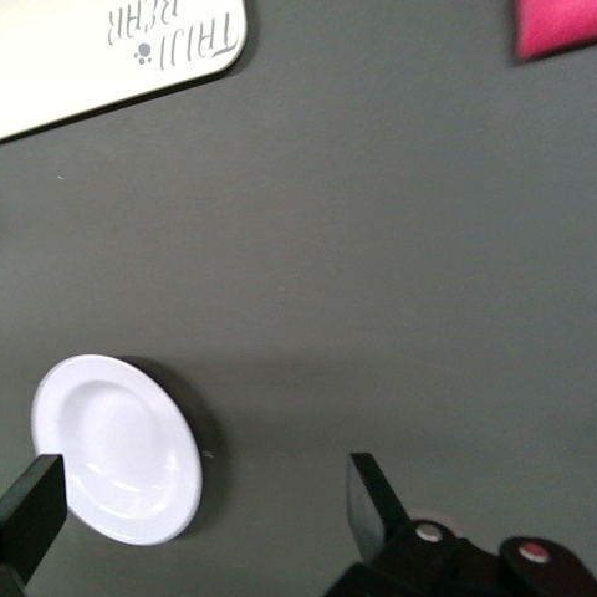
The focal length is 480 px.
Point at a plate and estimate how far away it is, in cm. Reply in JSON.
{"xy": [121, 434], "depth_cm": 54.0}
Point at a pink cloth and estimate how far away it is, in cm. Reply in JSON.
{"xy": [552, 25], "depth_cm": 30.6}
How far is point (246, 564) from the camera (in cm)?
51.3
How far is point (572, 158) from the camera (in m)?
0.330
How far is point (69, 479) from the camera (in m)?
0.563
